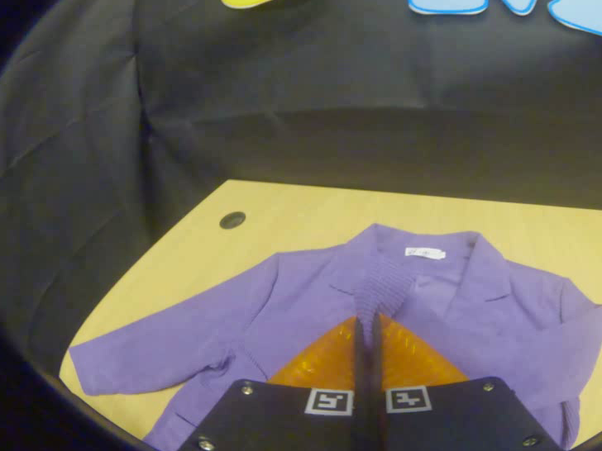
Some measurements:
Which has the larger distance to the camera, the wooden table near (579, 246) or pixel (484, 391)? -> The wooden table near (579, 246)
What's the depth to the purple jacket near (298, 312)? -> 30 centimetres
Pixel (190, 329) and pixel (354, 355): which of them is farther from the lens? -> Pixel (190, 329)
